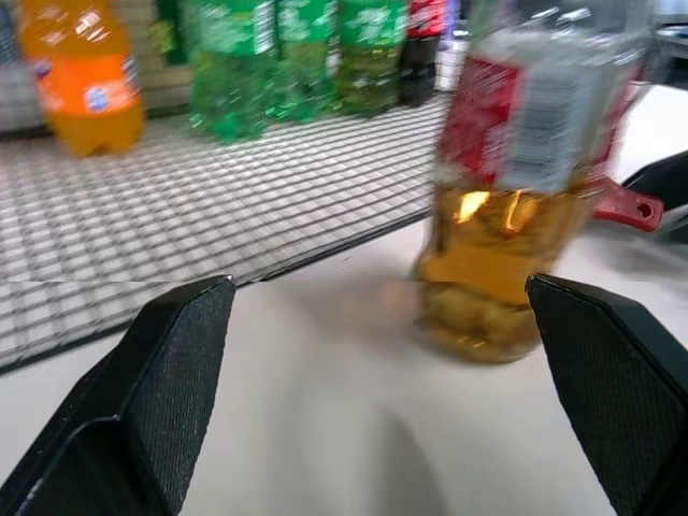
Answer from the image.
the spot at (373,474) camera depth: 12.1 centimeters.
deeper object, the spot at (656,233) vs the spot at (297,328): The spot at (656,233).
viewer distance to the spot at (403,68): 41.1 centimeters.
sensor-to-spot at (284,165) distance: 30.1 centimeters.
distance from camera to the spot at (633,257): 21.4 centimeters.
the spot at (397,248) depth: 21.7 centimeters.
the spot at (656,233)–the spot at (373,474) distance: 21.1 centimeters.
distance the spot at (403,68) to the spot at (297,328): 33.2 centimeters.
